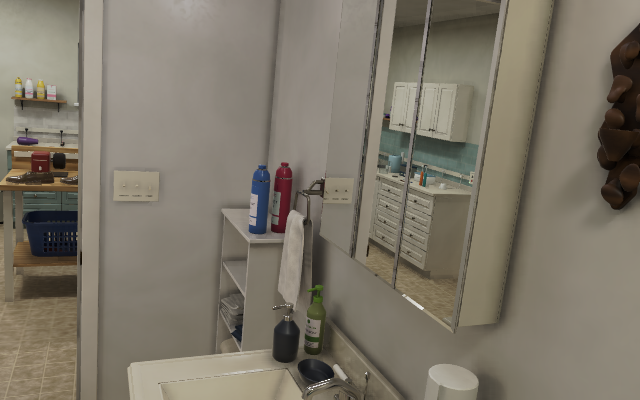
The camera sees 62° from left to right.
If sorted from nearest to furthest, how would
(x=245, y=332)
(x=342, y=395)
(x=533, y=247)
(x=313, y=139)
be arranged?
1. (x=533, y=247)
2. (x=342, y=395)
3. (x=313, y=139)
4. (x=245, y=332)

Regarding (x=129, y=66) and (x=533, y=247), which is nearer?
(x=533, y=247)

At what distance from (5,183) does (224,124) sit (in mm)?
2279

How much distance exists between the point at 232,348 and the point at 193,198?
0.62 meters

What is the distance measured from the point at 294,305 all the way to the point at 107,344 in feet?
3.08

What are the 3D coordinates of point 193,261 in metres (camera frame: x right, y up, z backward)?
(-0.515, -0.250, -2.165)

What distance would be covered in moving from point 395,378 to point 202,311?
1.19m

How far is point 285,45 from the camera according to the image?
200.9 cm

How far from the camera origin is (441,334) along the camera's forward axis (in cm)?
108.2

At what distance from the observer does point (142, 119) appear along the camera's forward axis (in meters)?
1.97

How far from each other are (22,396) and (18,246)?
5.658 feet

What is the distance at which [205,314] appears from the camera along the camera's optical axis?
2234 mm

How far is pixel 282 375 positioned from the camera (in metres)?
1.43

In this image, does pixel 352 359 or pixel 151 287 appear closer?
pixel 352 359

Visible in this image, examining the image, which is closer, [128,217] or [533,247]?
[533,247]

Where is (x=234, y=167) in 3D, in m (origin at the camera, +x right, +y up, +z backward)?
(-0.345, 0.131, -2.144)

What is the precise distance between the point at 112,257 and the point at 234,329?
0.54 meters

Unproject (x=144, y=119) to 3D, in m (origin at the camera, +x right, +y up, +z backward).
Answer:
(-0.652, 0.299, -1.975)

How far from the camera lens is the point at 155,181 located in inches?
80.03

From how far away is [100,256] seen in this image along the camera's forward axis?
202.3 cm

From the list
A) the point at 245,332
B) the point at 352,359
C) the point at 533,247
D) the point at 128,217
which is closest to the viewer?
the point at 533,247

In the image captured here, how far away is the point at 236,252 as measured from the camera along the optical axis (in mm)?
2182

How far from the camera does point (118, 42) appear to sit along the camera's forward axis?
6.190ft
